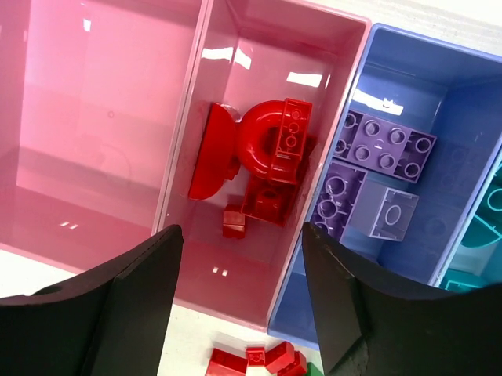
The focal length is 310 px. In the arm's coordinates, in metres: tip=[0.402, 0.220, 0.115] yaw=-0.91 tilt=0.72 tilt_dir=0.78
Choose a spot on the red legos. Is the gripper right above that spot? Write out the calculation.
Red legos: at (263, 168)
Where the gripper would land: (253, 204)
Offset right in the picture ≈ 0.007 m
Offset up in the picture ≈ 0.025 m
Picture right, in the arm's axes = (cos(yaw), sin(yaw)) = (cos(-0.91), sin(-0.91)) = (0.614, -0.790)
Picture up, in the arm's axes = (-sin(yaw), cos(yaw)) = (0.790, 0.614)
Move = offset right * picture right + offset up * picture up = 0.007 * (0.614, -0.790) + 0.025 * (0.790, 0.614) = (0.024, 0.010) m
Target = tip + move = (0.402, 0.220) + (0.024, 0.010) = (0.426, 0.230) m
Distance to move = sqrt(0.024^2 + 0.010^2) = 0.026 m
Lined up (within 0.02 m)? 0.026 >= 0.02, so no
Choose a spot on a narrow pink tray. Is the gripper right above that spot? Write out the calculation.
Narrow pink tray: at (267, 63)
Where the gripper would land: (253, 204)
Offset right in the picture ≈ 0.008 m
Offset up in the picture ≈ 0.094 m
Picture right, in the arm's axes = (cos(yaw), sin(yaw)) = (cos(-0.91), sin(-0.91)) = (0.614, -0.790)
Picture up, in the arm's axes = (-sin(yaw), cos(yaw)) = (0.790, 0.614)
Move = offset right * picture right + offset up * picture up = 0.008 * (0.614, -0.790) + 0.094 * (0.790, 0.614) = (0.079, 0.051) m
Target = tip + move = (0.402, 0.220) + (0.079, 0.051) = (0.481, 0.271) m
Distance to move = sqrt(0.079^2 + 0.051^2) = 0.094 m
Lined up (within 0.02 m)? 0.094 >= 0.02, so no
